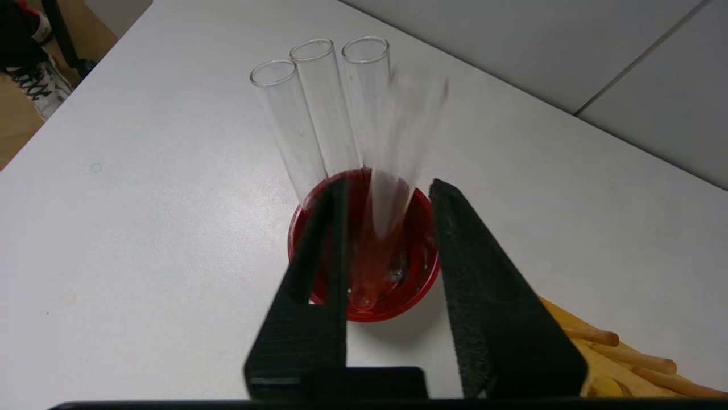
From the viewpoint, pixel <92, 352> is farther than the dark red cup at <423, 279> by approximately 2.8 inches.
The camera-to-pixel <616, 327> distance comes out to 10.7 inches.
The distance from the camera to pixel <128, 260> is 11.2 inches.
